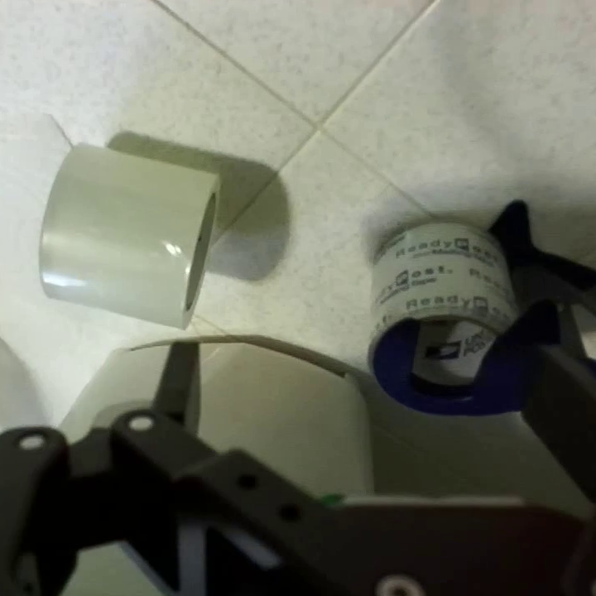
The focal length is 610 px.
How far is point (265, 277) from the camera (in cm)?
26.2
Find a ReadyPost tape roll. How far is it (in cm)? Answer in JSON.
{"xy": [442, 292], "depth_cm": 19.8}
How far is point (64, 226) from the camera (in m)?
0.193
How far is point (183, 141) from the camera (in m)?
0.223
